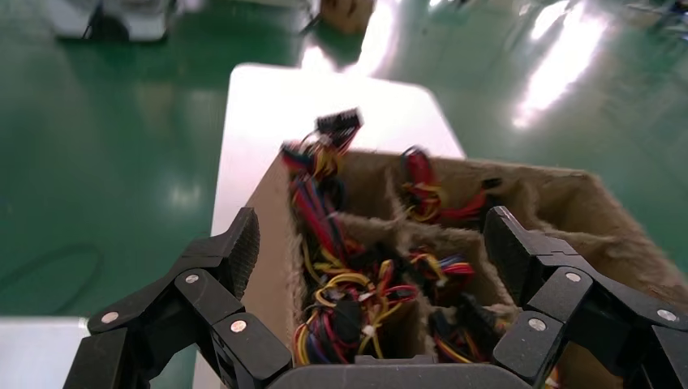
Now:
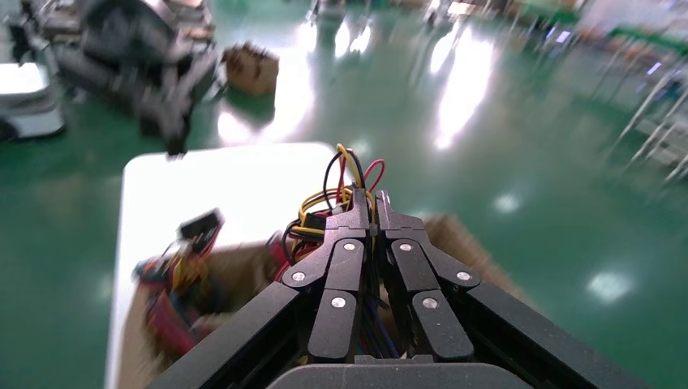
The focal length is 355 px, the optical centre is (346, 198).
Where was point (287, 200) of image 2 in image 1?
[382, 135]
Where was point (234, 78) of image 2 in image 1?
[327, 11]
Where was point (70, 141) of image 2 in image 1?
[169, 49]
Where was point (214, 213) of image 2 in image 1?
[355, 113]
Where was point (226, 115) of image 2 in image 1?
[314, 49]
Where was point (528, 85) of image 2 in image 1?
[643, 72]
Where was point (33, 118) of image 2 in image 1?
[142, 21]
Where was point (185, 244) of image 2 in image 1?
[325, 136]
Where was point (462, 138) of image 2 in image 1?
[552, 117]
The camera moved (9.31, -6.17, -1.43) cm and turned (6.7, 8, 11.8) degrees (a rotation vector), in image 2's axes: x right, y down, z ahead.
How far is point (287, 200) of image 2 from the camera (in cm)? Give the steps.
Match in image 1: (382, 135)
Lens distortion: small
With the camera's turn undone = (382, 135) rotated by (-6.7, -8, -11.8) degrees = (323, 176)
Shift in x = 323 - 287 = 36 px
Pixels from centre = 323 - 346 = -23 px
Depth = (focal length * move right - pixels from centre * move ahead) / shift = (355 * 9.31 - (-23) * (-1.43)) / 36 = (3305.05 - 32.89) / 36 = 3272.16 / 36 = 90.9 cm
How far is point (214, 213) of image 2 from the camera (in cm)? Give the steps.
Match in image 1: (355, 113)
Lens distortion: small
With the camera's turn undone = (355, 113) rotated by (-6.7, -8, -11.8) degrees = (293, 160)
Shift in x = 293 - 214 = 79 px
Pixels from centre = 293 - 346 = -53 px
Depth = (focal length * move right - pixels from centre * move ahead) / shift = (355 * 9.31 - (-53) * (-1.43)) / 79 = (3305.05 - 75.79) / 79 = 3229.26 / 79 = 40.9 cm
